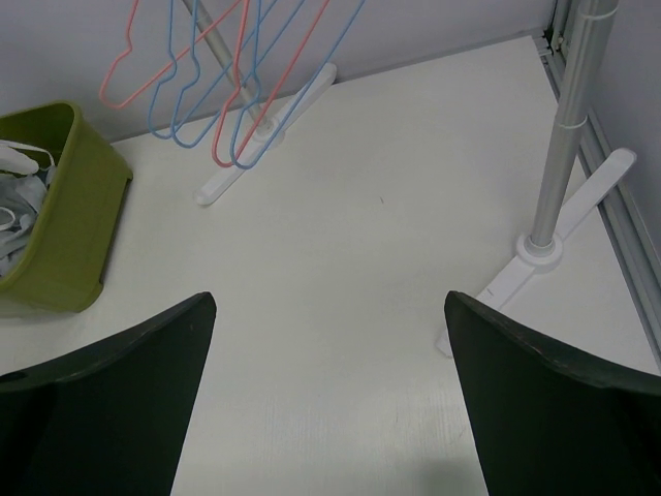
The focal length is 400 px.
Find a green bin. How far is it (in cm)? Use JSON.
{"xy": [56, 276], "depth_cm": 62.6}
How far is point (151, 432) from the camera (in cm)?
9.9
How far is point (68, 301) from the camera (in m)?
0.678
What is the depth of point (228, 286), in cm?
66.3
